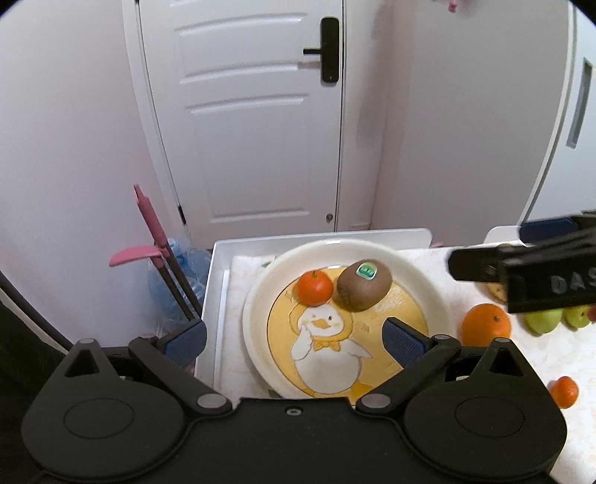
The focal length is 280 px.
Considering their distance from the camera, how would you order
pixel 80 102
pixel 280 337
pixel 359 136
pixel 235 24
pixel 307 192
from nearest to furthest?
1. pixel 280 337
2. pixel 80 102
3. pixel 235 24
4. pixel 359 136
5. pixel 307 192

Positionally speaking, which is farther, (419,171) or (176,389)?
(419,171)

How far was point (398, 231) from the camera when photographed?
12.79 inches

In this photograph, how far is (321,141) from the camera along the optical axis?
1104 millimetres

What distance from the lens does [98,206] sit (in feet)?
2.248

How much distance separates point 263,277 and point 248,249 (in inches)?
2.37

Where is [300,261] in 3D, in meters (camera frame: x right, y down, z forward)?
(0.005, 0.005, 0.306)

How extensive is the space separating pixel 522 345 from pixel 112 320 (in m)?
0.973

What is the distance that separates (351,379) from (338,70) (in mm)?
1051

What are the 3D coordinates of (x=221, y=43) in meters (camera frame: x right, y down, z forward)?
(-0.274, -0.792, 0.773)

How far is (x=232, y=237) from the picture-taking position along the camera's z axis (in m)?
1.431

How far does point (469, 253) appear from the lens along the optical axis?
132 millimetres

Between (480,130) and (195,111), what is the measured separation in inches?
39.18

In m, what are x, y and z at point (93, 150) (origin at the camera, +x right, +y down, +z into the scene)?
(-0.614, -0.326, 0.630)

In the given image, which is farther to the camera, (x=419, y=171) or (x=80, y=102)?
(x=419, y=171)

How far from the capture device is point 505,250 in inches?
3.90

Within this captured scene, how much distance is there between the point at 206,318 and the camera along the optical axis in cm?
24.1

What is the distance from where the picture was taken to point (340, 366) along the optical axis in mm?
237

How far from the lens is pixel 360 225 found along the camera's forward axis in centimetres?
145.9

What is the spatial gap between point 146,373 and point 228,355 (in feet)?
0.585

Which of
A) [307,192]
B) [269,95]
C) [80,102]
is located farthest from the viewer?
[307,192]

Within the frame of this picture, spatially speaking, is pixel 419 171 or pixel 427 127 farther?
pixel 419 171

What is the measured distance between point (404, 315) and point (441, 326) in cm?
4.5
